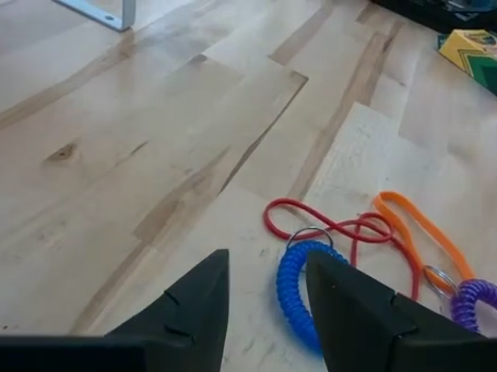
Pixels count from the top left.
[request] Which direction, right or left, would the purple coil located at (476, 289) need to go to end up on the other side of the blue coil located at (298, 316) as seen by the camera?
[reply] left
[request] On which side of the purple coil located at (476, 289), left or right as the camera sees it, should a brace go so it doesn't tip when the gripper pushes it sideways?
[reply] right
